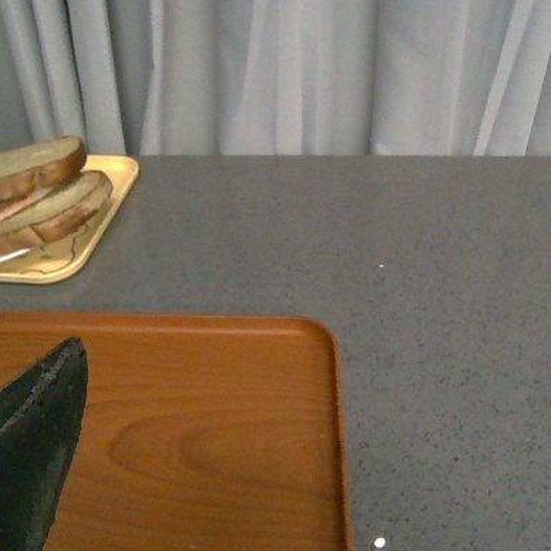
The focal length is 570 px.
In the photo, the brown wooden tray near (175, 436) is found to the left of the gripper.
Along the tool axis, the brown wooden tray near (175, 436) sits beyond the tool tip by 17.0 centimetres.
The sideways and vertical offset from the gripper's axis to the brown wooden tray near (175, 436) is 7.2 centimetres left and 22.6 centimetres down.
